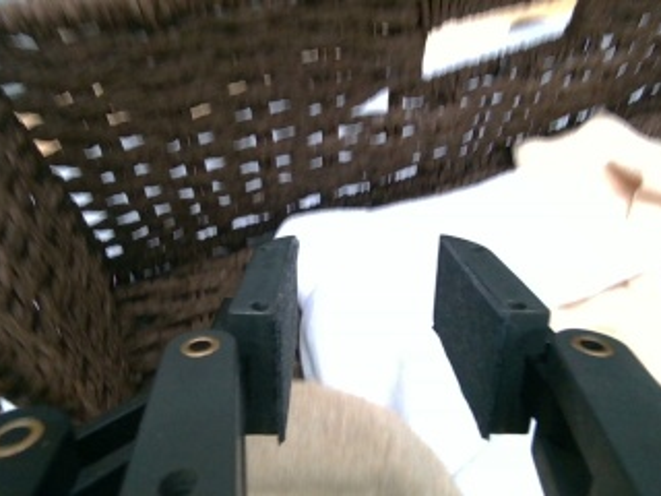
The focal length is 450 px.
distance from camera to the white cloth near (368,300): 168 millimetres.
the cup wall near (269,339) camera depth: No cup wall visible.
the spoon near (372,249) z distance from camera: Not in frame.
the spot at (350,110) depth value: 181 millimetres.
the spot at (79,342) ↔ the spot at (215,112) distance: 88 millimetres.
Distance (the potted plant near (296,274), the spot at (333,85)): Not in frame.
